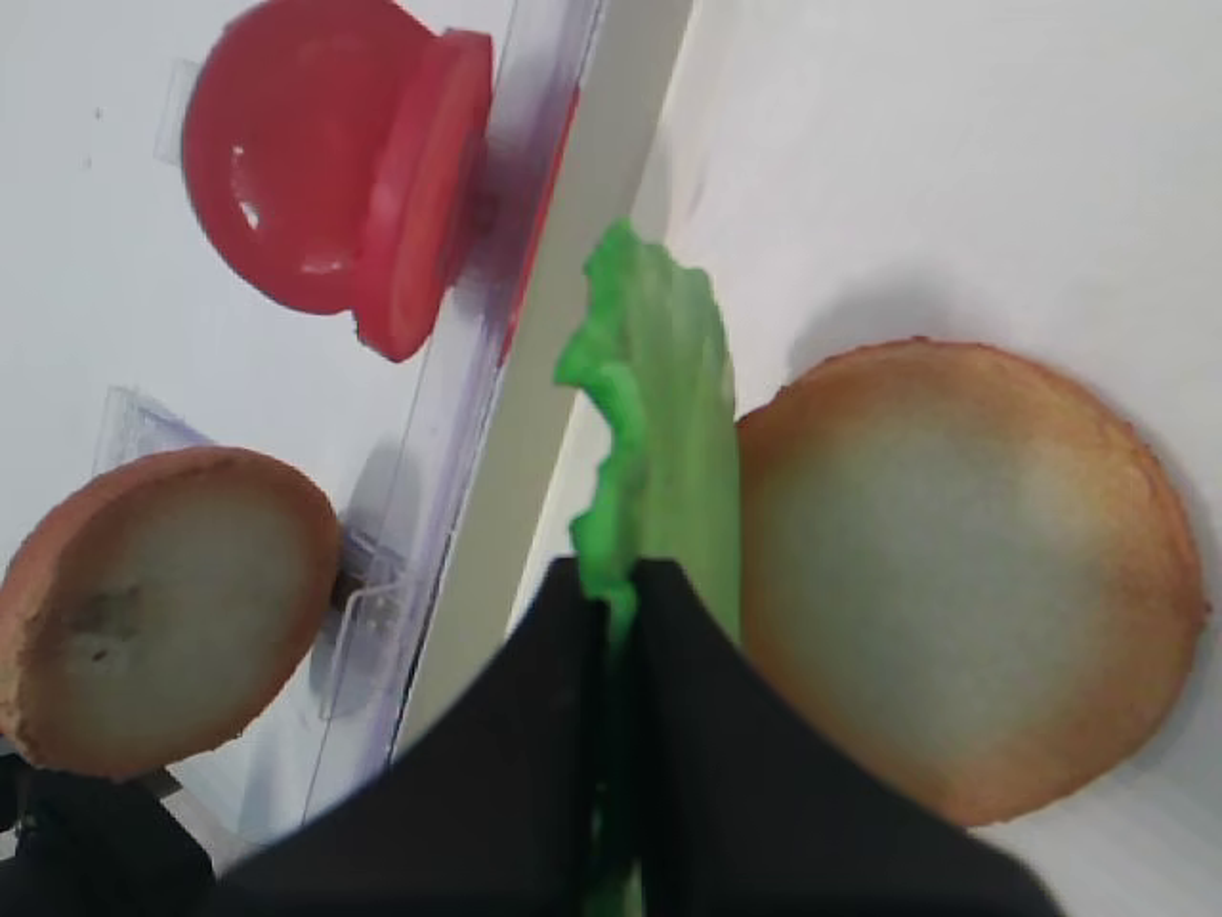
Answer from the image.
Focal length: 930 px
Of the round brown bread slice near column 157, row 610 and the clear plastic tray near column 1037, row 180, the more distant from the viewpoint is the round brown bread slice.
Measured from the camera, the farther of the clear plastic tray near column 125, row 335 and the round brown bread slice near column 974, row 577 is the clear plastic tray.
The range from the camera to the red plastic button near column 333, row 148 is 0.220 m.
